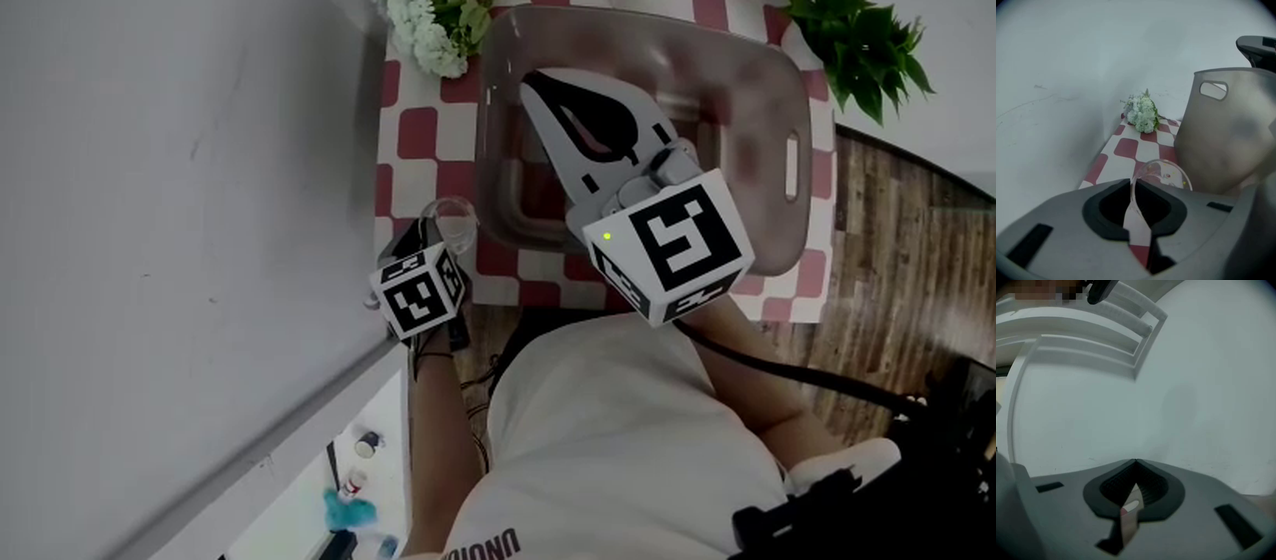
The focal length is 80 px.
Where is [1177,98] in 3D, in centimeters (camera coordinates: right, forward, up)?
(25.3, 43.9, 24.7)

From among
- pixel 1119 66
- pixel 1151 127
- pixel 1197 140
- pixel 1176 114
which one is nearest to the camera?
pixel 1197 140

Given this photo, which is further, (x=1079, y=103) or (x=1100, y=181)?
(x=1079, y=103)

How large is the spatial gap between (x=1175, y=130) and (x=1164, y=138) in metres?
0.117

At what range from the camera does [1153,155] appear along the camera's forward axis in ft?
0.794

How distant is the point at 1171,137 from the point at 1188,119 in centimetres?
14.2

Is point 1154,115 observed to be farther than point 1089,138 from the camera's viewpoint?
No

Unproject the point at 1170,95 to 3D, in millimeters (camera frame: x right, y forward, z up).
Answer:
(208, 438, 261)

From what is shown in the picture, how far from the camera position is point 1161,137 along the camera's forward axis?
0.319 m

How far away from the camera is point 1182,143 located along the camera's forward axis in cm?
21.7

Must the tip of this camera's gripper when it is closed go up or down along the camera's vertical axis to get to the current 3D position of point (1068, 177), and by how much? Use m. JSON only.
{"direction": "down", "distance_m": 0.143}

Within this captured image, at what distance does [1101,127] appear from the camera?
1.938 ft

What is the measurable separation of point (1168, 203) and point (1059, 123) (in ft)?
1.324

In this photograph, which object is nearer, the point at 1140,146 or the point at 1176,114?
the point at 1140,146

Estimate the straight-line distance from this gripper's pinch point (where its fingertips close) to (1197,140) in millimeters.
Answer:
145

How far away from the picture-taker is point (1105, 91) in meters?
0.478

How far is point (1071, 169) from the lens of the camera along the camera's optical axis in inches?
13.51

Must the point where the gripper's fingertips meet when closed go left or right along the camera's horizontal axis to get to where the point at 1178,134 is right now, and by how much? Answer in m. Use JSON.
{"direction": "right", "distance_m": 0.139}

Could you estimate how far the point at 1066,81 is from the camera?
0.228 metres

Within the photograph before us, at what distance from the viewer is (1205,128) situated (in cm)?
13.2

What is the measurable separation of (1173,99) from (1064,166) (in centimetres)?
68.8

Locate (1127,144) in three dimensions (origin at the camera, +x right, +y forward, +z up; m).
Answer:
(-0.027, 0.264, -0.015)

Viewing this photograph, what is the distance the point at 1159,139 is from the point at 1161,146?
38 mm

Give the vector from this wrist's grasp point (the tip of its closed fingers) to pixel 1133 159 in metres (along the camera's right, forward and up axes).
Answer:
(-0.007, 0.111, -0.001)

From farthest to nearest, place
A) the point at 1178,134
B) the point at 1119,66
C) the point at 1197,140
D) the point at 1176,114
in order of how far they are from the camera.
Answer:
the point at 1176,114 → the point at 1119,66 → the point at 1178,134 → the point at 1197,140

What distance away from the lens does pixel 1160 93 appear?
0.441 m

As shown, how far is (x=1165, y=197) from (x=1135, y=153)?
0.179 meters
